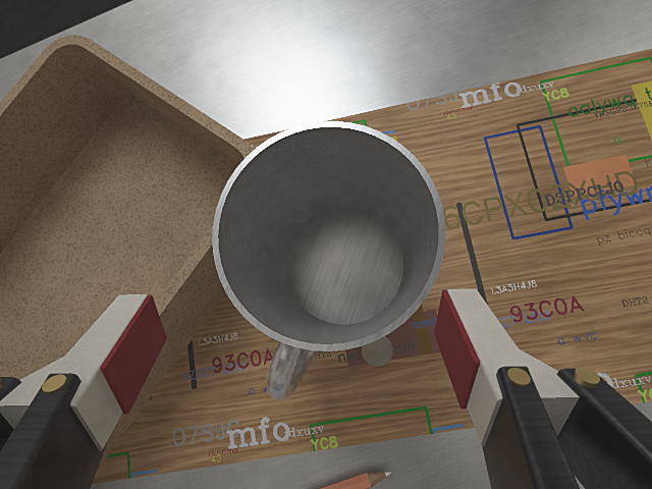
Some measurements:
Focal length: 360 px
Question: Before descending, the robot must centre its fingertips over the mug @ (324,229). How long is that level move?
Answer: 3.2 cm

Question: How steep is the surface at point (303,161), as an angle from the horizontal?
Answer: 90°

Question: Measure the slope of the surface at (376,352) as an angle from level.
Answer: 0°

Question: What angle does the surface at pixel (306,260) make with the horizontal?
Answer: 0°

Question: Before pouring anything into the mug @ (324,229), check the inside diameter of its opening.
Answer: 8.4 cm

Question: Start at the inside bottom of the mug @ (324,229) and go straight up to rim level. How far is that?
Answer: 11.3 cm

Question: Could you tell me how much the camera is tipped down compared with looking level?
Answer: 78°

